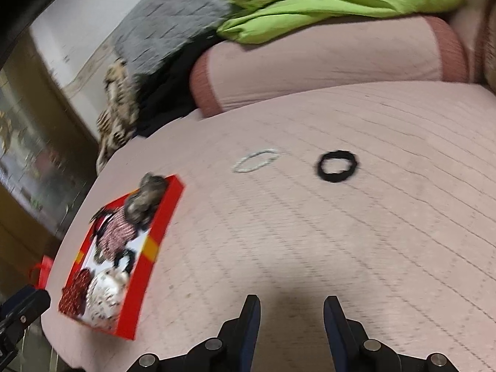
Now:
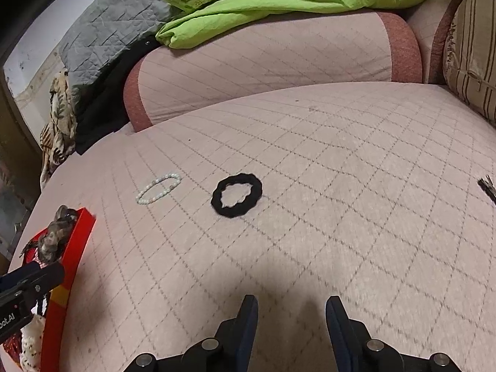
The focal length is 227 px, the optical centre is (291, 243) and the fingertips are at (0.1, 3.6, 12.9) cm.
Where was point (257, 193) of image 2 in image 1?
[354, 165]
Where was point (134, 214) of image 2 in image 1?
[233, 180]
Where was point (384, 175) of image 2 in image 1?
[448, 159]
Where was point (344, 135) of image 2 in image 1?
[415, 127]
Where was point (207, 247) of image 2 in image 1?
[318, 203]
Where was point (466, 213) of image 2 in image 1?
out of view
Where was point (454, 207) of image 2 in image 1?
out of view
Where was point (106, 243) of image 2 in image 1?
[203, 204]
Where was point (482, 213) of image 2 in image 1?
out of view
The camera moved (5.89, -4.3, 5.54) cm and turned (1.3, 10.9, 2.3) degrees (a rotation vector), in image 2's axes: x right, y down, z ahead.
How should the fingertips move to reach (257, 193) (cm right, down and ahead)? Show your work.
In image 1: (354, 165)
Lens distortion: too large to triangulate
Depth by eye ~ 21.9 cm
Right of the camera ~ -3.4 cm
Down from the camera ~ -5.0 cm
From the fingertips = (right, down, depth) - fingertips = (-3.4, -5.0, 21.9) - (0.1, 3.6, 12.9) = (-3.5, -8.6, 9.0) cm
Between the fingers? no
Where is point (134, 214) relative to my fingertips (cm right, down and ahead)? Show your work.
In image 1: (233, 180)
Lens distortion: too large to triangulate
Depth by eye ~ 24.5 cm
Right of the camera ~ -20.6 cm
Down from the camera ~ -3.8 cm
From the fingertips = (right, down, depth) - fingertips = (-20.6, -3.8, 24.5) - (0.1, 3.6, 12.9) = (-20.7, -7.4, 11.6) cm
Between the fingers? no
